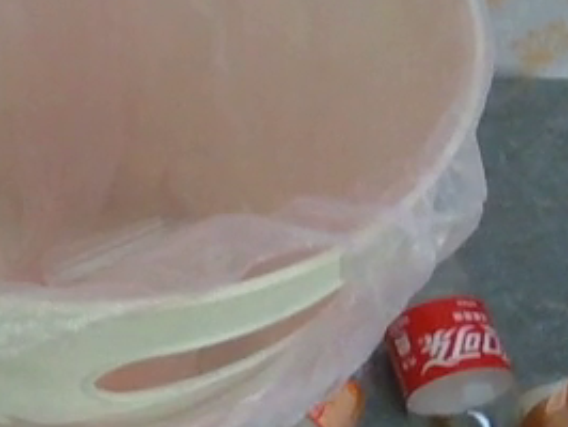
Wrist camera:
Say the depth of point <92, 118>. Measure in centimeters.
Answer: 45.7 centimeters.
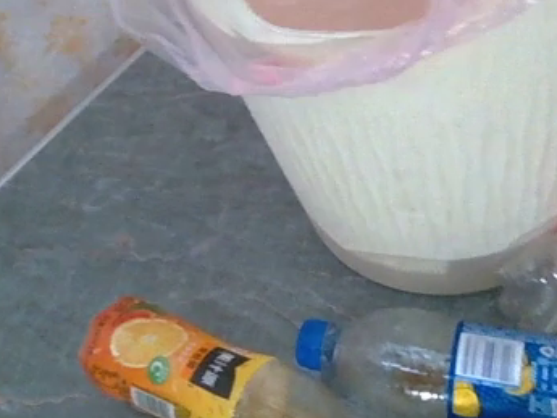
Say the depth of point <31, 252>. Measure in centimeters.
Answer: 56.7 centimeters.
